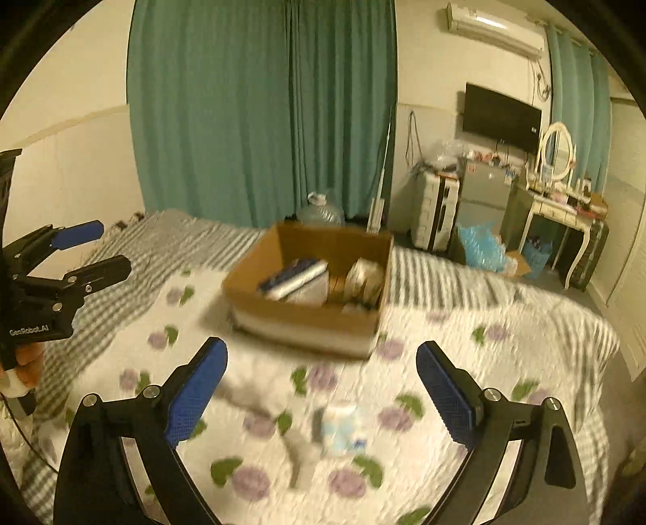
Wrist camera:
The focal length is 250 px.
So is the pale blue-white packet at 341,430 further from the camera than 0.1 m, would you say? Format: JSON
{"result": true}
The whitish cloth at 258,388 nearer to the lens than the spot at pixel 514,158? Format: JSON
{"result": true}
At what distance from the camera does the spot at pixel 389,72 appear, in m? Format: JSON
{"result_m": 1.52}
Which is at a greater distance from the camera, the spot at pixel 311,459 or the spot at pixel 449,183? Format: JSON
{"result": "spot at pixel 449,183"}
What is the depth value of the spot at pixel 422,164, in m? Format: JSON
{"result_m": 1.81}
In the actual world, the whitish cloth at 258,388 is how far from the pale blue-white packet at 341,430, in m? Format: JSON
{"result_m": 0.13}
